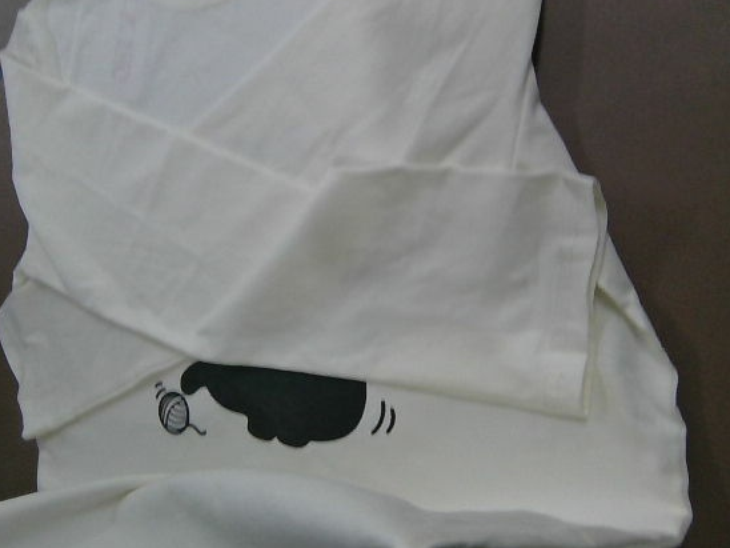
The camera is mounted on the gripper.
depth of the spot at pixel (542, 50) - 31.5 centimetres
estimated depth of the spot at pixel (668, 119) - 29.0 centimetres
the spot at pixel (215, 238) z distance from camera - 41.2 centimetres
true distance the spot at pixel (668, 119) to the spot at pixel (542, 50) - 7.0 centimetres
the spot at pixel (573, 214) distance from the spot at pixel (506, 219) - 3.3 centimetres
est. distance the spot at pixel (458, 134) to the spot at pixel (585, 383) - 14.4 centimetres
